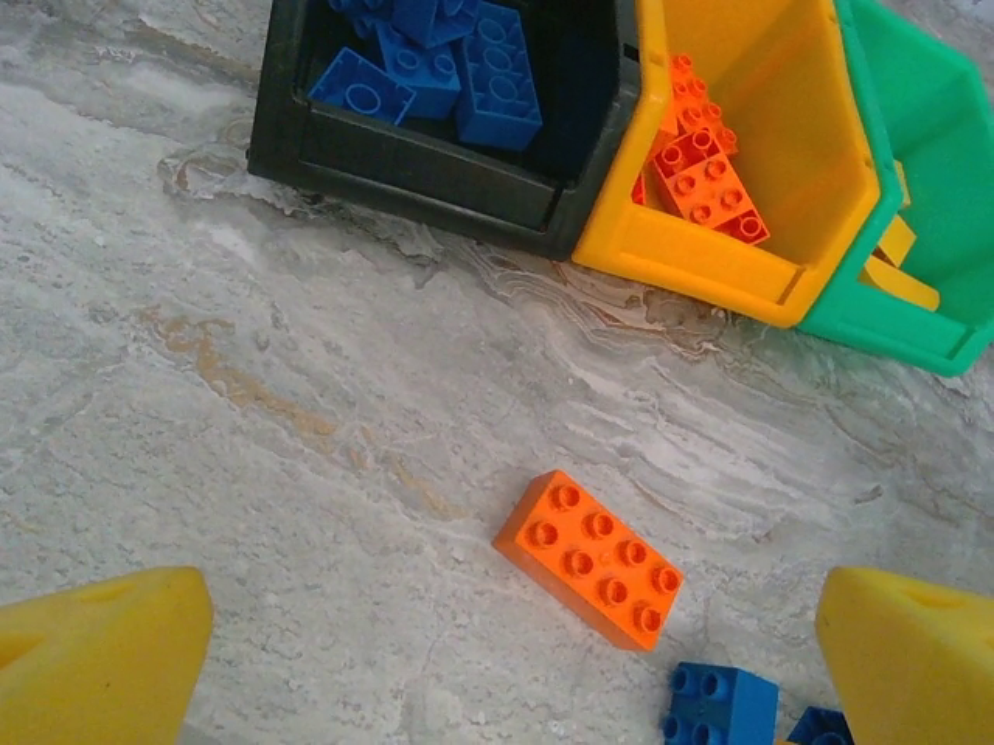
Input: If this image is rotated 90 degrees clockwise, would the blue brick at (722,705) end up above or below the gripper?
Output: Below.
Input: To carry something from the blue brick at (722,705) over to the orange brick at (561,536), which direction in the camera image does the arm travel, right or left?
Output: Left.
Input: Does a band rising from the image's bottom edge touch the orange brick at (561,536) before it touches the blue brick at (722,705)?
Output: No.
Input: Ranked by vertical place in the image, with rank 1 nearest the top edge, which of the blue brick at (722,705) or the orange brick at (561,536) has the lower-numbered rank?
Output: The orange brick.
